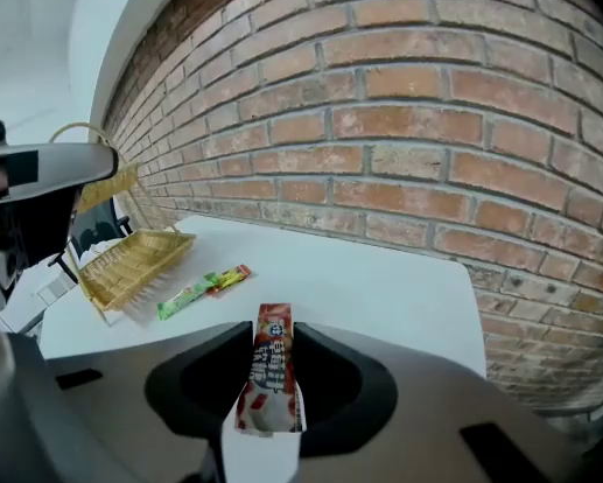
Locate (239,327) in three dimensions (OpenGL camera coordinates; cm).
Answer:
(-3.4, -5.0, -9.2)

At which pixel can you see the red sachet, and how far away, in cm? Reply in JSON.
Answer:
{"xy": [270, 378], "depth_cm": 8.4}

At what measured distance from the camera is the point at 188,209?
0.602 m

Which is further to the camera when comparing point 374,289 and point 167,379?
point 374,289

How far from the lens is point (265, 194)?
1.305 ft

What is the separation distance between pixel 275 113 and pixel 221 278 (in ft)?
1.045

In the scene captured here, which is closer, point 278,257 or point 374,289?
point 374,289

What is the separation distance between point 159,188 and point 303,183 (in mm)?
744

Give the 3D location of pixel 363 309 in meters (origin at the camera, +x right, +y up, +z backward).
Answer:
(0.084, -0.091, -0.228)

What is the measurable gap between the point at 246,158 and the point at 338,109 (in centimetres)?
22.5

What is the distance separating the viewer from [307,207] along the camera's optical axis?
36.7cm

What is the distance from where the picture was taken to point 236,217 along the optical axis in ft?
1.603

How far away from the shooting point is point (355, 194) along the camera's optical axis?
310 mm

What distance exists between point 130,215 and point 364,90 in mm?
1991

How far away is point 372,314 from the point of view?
0.220 m

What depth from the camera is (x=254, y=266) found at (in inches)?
12.46

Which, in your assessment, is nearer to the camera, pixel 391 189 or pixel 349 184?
pixel 391 189

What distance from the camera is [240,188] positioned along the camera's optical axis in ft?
1.386
